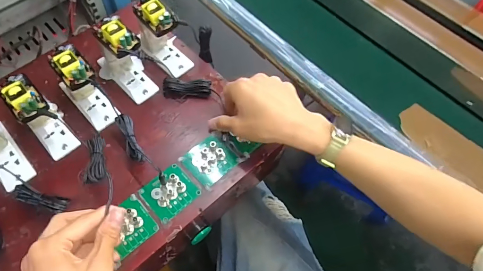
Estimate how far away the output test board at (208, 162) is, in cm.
45.2
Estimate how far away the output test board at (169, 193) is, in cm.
43.2
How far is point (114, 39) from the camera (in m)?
0.425
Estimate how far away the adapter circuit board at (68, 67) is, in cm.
41.6
